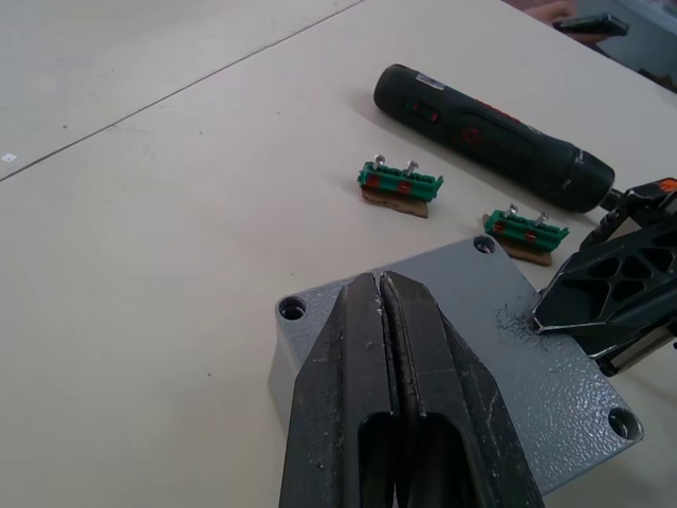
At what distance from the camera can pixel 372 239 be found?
0.226m

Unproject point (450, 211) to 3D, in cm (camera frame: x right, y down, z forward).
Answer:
(6.9, -2.6, 25.8)

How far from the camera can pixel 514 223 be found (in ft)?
0.787

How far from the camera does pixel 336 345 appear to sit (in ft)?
0.234

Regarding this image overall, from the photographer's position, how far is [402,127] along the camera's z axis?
29.8 centimetres

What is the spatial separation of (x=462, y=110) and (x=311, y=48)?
5.58 inches

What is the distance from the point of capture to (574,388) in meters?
0.112

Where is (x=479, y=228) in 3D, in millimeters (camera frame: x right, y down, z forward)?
(87, -15, 257)

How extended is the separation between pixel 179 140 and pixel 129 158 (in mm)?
30

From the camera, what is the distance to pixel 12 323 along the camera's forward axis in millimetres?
151

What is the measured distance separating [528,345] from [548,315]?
0.013 meters

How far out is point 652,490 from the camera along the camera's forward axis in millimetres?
183

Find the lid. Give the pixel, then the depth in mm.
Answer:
(467, 306), 123 mm

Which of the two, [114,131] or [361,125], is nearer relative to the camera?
[114,131]

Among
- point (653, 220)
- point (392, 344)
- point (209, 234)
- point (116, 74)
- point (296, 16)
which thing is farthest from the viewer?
point (296, 16)

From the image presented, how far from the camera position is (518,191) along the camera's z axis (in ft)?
0.956

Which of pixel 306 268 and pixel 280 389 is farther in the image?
pixel 306 268
